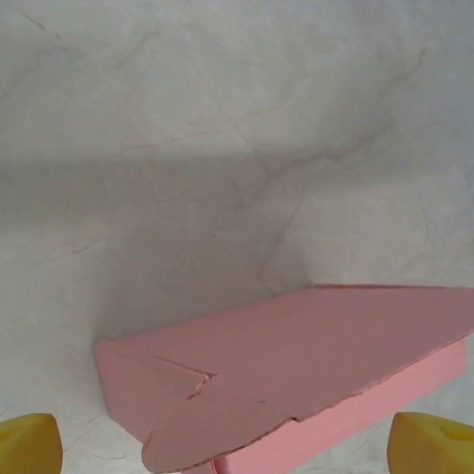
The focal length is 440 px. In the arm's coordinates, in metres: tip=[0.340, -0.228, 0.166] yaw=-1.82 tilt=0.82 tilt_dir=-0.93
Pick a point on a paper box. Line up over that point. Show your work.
Paper box: at (234, 395)
Spot straight below the gripper: (54, 382)
Offset right in the image ≈ 0.026 m
Offset up in the image ≈ 0.004 m
Image right, in the arm's axes = (cos(yaw), sin(yaw)) = (cos(-1.82), sin(-1.82)) = (-0.247, -0.969)
Image up, in the arm's axes = (-sin(yaw), cos(yaw)) = (0.969, -0.247)
Move = offset right · image right + offset up · image up = 0.026 · (-0.247, -0.969) + 0.004 · (0.969, -0.247) = (-0.003, -0.026) m
New position = tip + move = (0.340, -0.228) + (-0.003, -0.026) = (0.337, -0.254) m
Length of the move = √((-0.003)² + (-0.026)²) = 0.026 m
Lined up already (within 0.02 m)? 0.026 ≥ 0.02, so no
